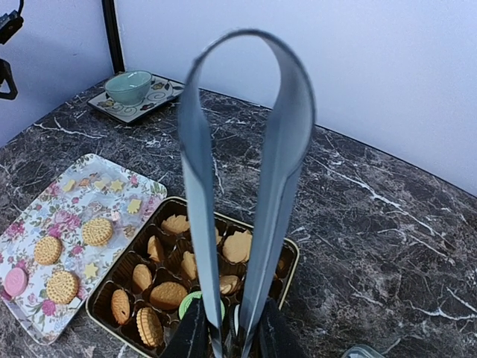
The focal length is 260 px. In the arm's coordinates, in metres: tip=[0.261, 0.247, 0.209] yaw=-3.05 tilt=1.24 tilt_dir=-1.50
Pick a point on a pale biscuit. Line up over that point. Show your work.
Pale biscuit: pixel (62, 286)
Going straight down, the gripper lands at: (223, 357)
Offset right in the picture ≈ -0.212 m
Offset up in the picture ≈ 0.059 m
Picture right, in the arm's axes = (cos(yaw), sin(yaw)) = (cos(-3.05), sin(-3.05)) = (-0.996, -0.091)
Picture up, in the arm's axes = (-sin(yaw), cos(yaw)) = (0.091, -0.996)
Move = offset right × picture right + offset up × picture up = -0.212 × (-0.996, -0.091) + 0.059 × (0.091, -0.996) = (0.217, -0.039) m
Goal = tip + move = (0.261, 0.247) + (0.217, -0.039) = (0.478, 0.208) m
Distance to move = √(0.217² + (-0.039)²) = 0.220 m
Lined up already (within 0.02 m)? 0.220 ≥ 0.02, so no
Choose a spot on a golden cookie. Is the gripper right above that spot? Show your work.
Golden cookie: pixel (48, 247)
Going straight down, the gripper lands at: (223, 357)
Offset right in the picture ≈ -0.257 m
Offset up in the picture ≈ 0.112 m
Picture right, in the arm's axes = (cos(yaw), sin(yaw)) = (cos(-3.05), sin(-3.05)) = (-0.996, -0.091)
Picture up, in the arm's axes = (-sin(yaw), cos(yaw)) = (0.091, -0.996)
Move = offset right × picture right + offset up × picture up = -0.257 × (-0.996, -0.091) + 0.112 × (0.091, -0.996) = (0.266, -0.088) m
Goal = tip + move = (0.261, 0.247) + (0.266, -0.088) = (0.527, 0.159) m
Distance to move = √(0.266² + (-0.088)²) = 0.280 m
Lined up (within 0.02 m)? 0.280 ≥ 0.02, so no
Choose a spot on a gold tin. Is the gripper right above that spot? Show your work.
Gold tin: pixel (165, 271)
Going straight down, the gripper lands at: (223, 357)
Offset right in the picture ≈ -0.065 m
Offset up in the picture ≈ 0.083 m
Picture right, in the arm's axes = (cos(yaw), sin(yaw)) = (cos(-3.05), sin(-3.05)) = (-0.996, -0.091)
Picture up, in the arm's axes = (-sin(yaw), cos(yaw)) = (0.091, -0.996)
Move = offset right × picture right + offset up × picture up = -0.065 × (-0.996, -0.091) + 0.083 × (0.091, -0.996) = (0.072, -0.077) m
Goal = tip + move = (0.261, 0.247) + (0.072, -0.077) = (0.333, 0.170) m
Distance to move = √(0.072² + (-0.077)²) = 0.105 m
Lined up (within 0.02 m)? 0.105 ≥ 0.02, so no
